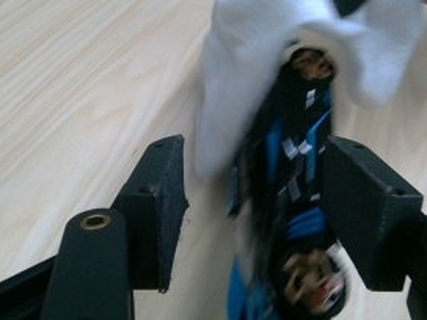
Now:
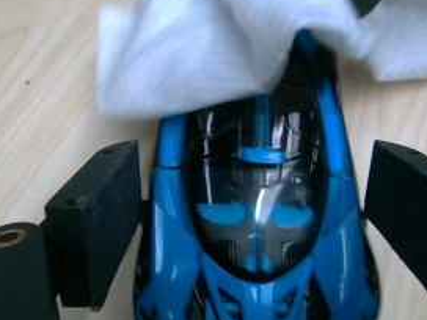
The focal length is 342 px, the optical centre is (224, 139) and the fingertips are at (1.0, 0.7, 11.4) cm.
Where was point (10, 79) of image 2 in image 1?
[121, 148]
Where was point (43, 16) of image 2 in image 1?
[140, 98]
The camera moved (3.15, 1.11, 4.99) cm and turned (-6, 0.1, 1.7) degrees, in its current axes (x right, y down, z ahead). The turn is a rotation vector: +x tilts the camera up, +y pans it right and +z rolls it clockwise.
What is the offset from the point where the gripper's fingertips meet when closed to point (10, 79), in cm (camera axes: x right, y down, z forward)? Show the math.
In image 1: (121, 148)
Lens distortion: small
Without the rotation = (121, 148) rotated by (6, -0.1, -1.7) degrees = (120, 115)
Disparity in x = 120 - 10 = 110 px
Pixels from centre = 120 - 224 = -104 px
Depth = (focal length * move right - pixels from centre * move ahead) / disparity = (342 * 3.15 - (-104) * 4.99) / 110 = (1077.3 - (-518.96)) / 110 = 1596.26 / 110 = 14.5 cm
Right of the camera = (x - centre x) * depth / focal length = (10 - 224) * 14.5 / 342 = -9.1 cm
Down from the camera = (y - centre y) * depth / focal length = (79 - 139) * 14.5 / 342 = -2.5 cm
Offset = (right, down, depth) - fingertips = (-9.1, -2.5, 14.5) - (1.0, 0.7, 11.4) = (-10.1, -3.2, 3.1) cm
Between the fingers? no
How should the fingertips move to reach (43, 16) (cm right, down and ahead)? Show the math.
In image 1: (140, 98)
Lens distortion: small
Without the rotation = (140, 98) rotated by (6, -0.1, -1.7) degrees = (136, 64)
Disparity in x = 136 - 43 = 93 px
Pixels from centre = 136 - 224 = -88 px
Depth = (focal length * move right - pixels from centre * move ahead) / disparity = (342 * 3.15 - (-88) * 4.99) / 93 = (1077.3 - (-439.12)) / 93 = 1516.42 / 93 = 16.3 cm
Right of the camera: about -8.7 cm
Down from the camera: about -6.0 cm
Offset = (right, down, depth) - fingertips = (-8.7, -6.0, 16.3) - (1.0, 0.7, 11.4) = (-9.7, -6.7, 4.9) cm
Between the fingers? no
